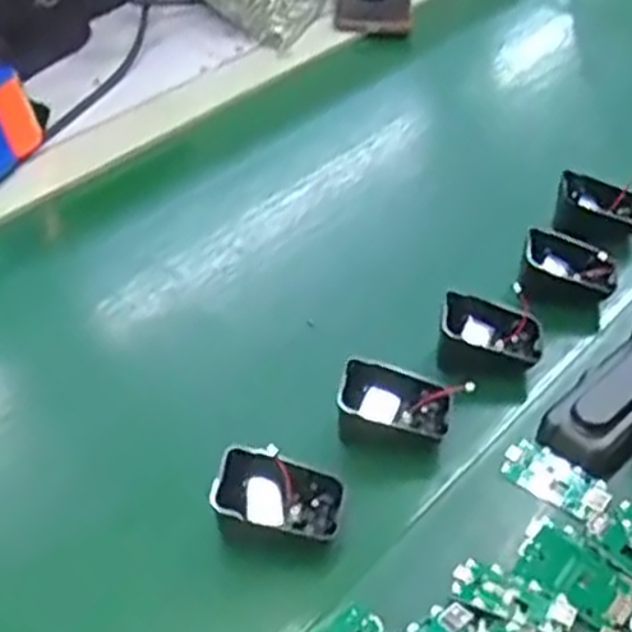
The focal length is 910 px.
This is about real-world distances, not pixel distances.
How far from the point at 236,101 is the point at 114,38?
148 mm

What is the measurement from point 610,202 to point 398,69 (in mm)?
366

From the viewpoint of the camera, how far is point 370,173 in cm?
79.5

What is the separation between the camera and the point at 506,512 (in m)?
0.52

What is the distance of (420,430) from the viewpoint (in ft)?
1.76

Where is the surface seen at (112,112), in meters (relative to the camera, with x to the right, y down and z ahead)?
(-0.175, -0.176, 0.831)

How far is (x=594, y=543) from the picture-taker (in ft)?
1.59

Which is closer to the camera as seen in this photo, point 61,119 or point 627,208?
point 627,208

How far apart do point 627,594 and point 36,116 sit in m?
0.59

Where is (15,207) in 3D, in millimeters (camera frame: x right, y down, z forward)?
(-236, -85, 760)

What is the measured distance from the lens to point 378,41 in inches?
37.70

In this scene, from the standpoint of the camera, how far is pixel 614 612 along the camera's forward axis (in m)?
0.46

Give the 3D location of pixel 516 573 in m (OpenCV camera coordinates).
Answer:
(0.108, 0.139, 0.475)

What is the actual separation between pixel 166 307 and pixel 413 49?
1.535ft

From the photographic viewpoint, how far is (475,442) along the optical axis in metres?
0.56

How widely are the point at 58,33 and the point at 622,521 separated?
2.313 ft

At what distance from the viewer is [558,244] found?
0.64 m

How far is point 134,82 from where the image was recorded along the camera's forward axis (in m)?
0.86
